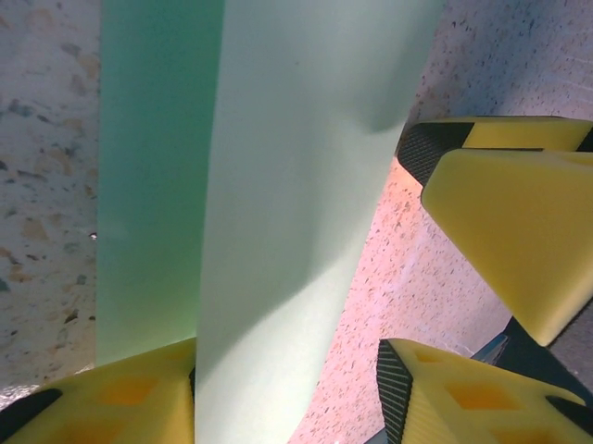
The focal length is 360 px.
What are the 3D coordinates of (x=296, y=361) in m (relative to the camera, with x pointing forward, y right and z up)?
(0.151, 0.000, -0.059)

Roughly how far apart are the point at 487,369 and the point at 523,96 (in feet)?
0.571

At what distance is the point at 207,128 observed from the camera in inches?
3.09

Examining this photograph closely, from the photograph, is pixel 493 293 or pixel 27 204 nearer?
pixel 27 204

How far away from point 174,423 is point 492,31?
167 millimetres

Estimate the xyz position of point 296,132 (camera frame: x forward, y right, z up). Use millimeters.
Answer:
(99, 0, 24)

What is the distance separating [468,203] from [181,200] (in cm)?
6.4

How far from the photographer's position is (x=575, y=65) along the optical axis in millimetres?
224

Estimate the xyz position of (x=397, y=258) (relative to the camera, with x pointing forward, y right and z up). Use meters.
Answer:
(0.172, 0.048, -0.018)

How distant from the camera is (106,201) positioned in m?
0.071

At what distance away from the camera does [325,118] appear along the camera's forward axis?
0.103m

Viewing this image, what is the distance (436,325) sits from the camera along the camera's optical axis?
27.0cm

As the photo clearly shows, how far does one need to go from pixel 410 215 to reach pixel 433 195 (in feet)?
0.263

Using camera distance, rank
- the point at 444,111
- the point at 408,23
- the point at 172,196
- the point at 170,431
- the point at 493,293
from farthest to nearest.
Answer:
the point at 493,293 > the point at 444,111 > the point at 408,23 > the point at 172,196 > the point at 170,431

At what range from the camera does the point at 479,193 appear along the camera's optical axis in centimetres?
7.6

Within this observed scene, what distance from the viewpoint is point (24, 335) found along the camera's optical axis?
7.1cm

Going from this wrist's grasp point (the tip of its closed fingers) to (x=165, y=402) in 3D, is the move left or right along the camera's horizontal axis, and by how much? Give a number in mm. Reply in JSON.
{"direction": "left", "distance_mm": 23}

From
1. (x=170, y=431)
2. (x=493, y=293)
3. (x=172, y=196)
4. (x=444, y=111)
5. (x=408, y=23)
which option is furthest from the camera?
(x=493, y=293)

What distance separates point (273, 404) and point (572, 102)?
28.2 centimetres

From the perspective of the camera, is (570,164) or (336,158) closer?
(570,164)

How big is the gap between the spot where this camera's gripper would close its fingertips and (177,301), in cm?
3.5

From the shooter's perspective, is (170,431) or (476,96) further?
(476,96)

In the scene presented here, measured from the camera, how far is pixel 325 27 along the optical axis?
0.090m

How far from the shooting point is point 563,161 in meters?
0.068

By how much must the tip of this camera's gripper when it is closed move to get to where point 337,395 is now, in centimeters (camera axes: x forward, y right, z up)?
(10.5, 2.1, -6.2)

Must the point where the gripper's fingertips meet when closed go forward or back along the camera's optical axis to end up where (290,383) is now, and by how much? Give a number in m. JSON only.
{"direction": "forward", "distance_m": 0.062}
